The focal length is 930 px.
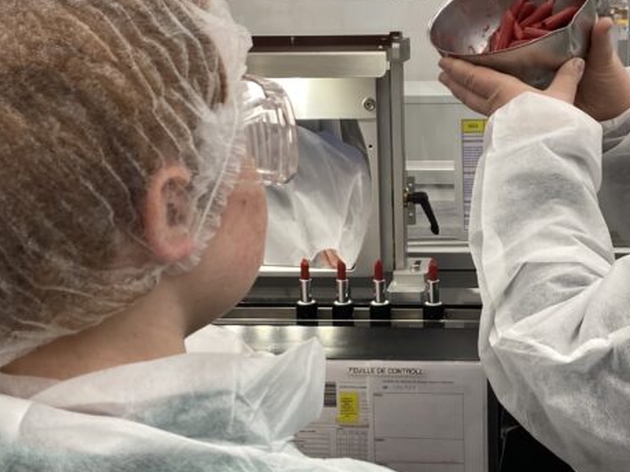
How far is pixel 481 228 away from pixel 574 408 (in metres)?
0.26

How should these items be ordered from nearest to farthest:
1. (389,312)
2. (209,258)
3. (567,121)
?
(209,258), (567,121), (389,312)

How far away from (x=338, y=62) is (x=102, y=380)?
3.34 ft

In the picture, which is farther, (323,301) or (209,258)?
(323,301)

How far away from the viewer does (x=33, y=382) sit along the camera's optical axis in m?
0.62

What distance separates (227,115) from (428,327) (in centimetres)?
92

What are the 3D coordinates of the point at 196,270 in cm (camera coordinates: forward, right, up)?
(65, -8, -2)

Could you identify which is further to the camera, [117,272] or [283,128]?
[283,128]

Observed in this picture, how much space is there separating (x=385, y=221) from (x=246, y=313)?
1.00 feet

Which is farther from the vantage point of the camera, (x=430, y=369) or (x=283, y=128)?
(x=430, y=369)

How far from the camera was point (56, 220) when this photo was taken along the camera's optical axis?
22.2 inches

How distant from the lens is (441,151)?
2223mm

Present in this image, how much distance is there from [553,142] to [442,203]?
1.13 meters

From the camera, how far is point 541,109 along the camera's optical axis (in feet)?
3.43

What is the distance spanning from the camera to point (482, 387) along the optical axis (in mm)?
1333

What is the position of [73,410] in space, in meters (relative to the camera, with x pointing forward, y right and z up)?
(0.59, -0.15, -0.11)

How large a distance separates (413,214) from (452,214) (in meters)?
0.29

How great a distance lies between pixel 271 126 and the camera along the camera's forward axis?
72cm

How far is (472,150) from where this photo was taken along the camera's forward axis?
2.02 meters

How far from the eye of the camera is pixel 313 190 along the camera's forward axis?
1.76m

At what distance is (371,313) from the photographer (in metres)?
1.52

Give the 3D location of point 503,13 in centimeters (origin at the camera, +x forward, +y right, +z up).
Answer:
(119, 24, 29)

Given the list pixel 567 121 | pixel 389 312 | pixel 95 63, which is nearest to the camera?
pixel 95 63
